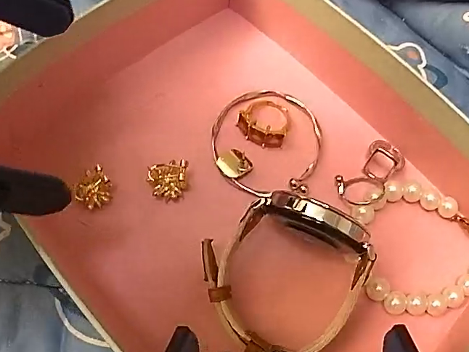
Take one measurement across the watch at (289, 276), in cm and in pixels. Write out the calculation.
Real size ≈ 6.0 cm
Edges: (225, 325), (359, 224)
Apparent size = sqrt((359 - 225)^2 + (325 - 224)^2) = 168 px
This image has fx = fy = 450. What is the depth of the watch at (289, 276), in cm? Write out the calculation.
Distance = focal length * real size / apparent size = 450 * 6.0 / 168 = 16.1 cm
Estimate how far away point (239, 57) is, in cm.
21.7
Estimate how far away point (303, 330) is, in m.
0.17
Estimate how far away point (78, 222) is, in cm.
17.6
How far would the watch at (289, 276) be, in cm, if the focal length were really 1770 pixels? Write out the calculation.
Distance = focal length * real size / apparent size = 1770 * 6.0 / 168 = 63.2 cm
